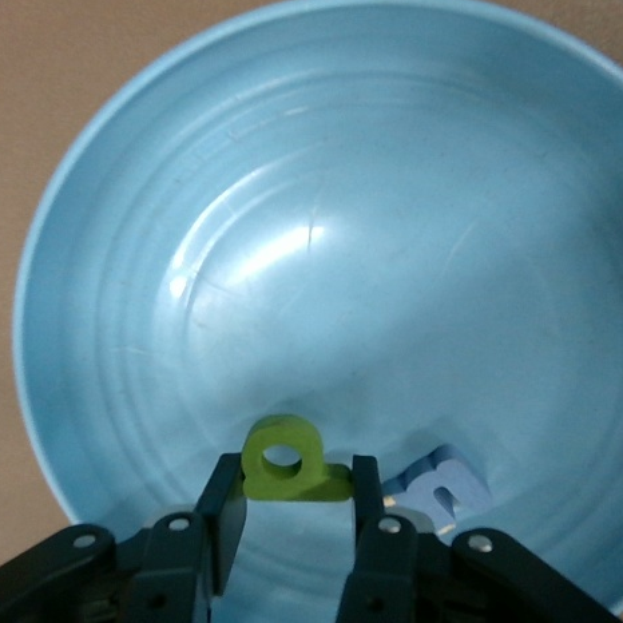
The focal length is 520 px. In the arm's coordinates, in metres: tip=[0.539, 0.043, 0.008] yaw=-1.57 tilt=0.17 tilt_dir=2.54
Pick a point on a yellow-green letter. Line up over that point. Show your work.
Yellow-green letter: at (286, 463)
Spot straight below the gripper: (301, 486)
Error right in the image ≈ -0.004 m
Error up in the image ≈ 0.011 m
Image right, in the arm's axes = (cos(yaw), sin(yaw)) = (cos(-1.57), sin(-1.57)) = (0.001, -1.000)
Image up, in the arm's axes = (-sin(yaw), cos(yaw)) = (1.000, 0.001)
Move = error right · image right + error up · image up = -0.004 · (0.001, -1.000) + 0.011 · (1.000, 0.001) = (0.011, 0.004) m
New position = tip + move = (0.539, 0.043) + (0.011, 0.004) = (0.550, 0.047) m
Length of the move = √(0.011² + 0.004²) = 0.012 m
Lined up to begin with (within 0.02 m)? 0.012 < 0.02, so yes
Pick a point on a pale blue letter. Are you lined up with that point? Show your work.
Pale blue letter: at (443, 488)
Spot straight below the gripper: (301, 486)
Error right in the image ≈ 0.046 m
Error up in the image ≈ 0.004 m
Image right, in the arm's axes = (cos(yaw), sin(yaw)) = (cos(-1.57), sin(-1.57)) = (0.001, -1.000)
Image up, in the arm's axes = (-sin(yaw), cos(yaw)) = (1.000, 0.001)
Move = error right · image right + error up · image up = 0.046 · (0.001, -1.000) + 0.004 · (1.000, 0.001) = (0.004, -0.046) m
New position = tip + move = (0.539, 0.043) + (0.004, -0.046) = (0.543, -0.003) m
Length of the move = √(0.004² + (-0.046)²) = 0.046 m
Lined up (within 0.02 m)? 0.046 ≥ 0.02, so no
